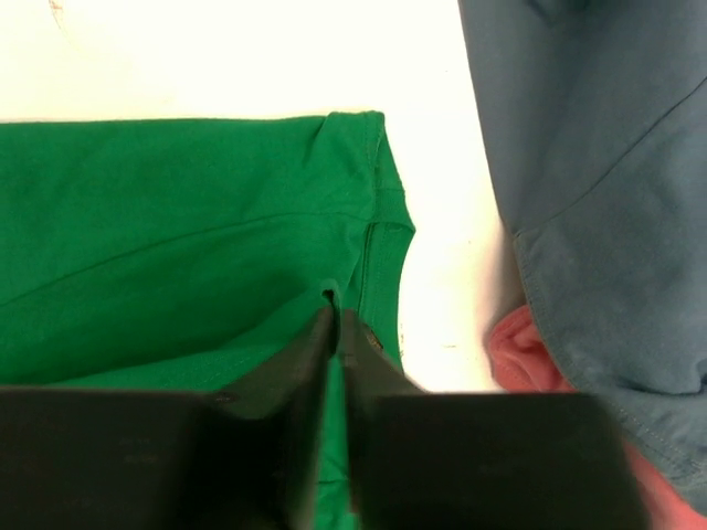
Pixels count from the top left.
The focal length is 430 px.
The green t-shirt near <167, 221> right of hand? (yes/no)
No.
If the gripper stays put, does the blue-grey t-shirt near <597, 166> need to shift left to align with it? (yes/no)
Yes.
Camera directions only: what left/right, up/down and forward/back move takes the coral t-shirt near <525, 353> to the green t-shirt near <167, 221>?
Left 18.6 cm; up 7.1 cm; back 4.9 cm.
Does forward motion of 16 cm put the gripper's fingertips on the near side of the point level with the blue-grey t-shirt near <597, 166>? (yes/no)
No.
